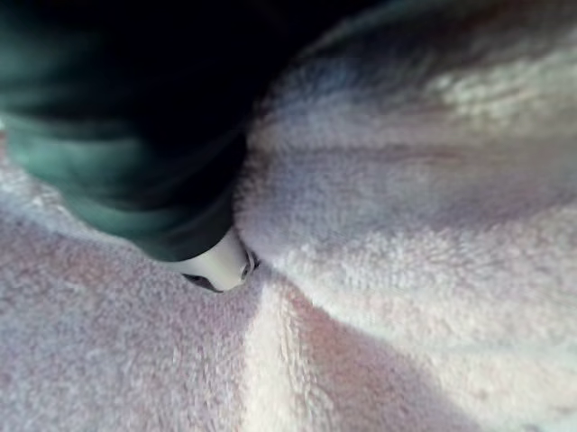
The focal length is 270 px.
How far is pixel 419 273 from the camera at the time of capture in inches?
3.37

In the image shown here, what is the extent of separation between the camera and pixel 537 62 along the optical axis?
46mm

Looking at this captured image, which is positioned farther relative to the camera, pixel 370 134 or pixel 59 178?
pixel 370 134

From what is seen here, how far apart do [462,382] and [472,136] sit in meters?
0.083

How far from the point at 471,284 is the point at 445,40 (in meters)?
0.069

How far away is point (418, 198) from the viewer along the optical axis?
0.076m

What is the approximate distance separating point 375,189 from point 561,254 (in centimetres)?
5.0

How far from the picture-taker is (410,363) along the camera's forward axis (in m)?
0.090

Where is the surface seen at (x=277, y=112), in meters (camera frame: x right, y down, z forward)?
(-0.001, -0.029, 0.070)

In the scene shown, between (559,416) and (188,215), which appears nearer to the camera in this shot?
(188,215)

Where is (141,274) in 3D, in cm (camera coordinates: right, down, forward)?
(-4.6, 1.6, 9.0)

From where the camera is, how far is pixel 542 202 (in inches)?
2.59

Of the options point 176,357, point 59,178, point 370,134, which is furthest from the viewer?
point 176,357

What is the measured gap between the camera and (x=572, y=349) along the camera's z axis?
0.255 feet

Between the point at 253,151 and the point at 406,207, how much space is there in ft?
0.151

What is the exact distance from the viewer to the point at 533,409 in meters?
0.094

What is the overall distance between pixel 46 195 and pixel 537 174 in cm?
13.5

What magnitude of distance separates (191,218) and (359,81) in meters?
0.048

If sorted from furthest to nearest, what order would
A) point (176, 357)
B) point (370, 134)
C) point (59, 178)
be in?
point (176, 357)
point (370, 134)
point (59, 178)

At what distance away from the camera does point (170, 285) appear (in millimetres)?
92

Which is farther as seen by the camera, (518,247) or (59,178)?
(518,247)

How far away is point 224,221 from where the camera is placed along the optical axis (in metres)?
0.077

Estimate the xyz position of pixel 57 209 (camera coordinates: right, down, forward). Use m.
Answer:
(-0.070, -0.005, 0.085)
